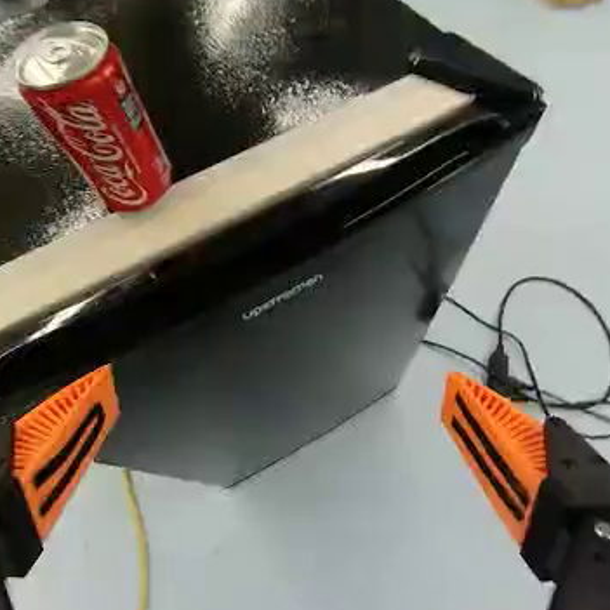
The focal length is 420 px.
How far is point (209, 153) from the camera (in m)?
0.327
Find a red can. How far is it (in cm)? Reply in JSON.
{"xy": [73, 79], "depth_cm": 21.5}
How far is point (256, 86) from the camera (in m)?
0.361
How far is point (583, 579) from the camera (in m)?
0.093
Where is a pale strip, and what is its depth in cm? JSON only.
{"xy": [115, 247], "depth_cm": 28.6}
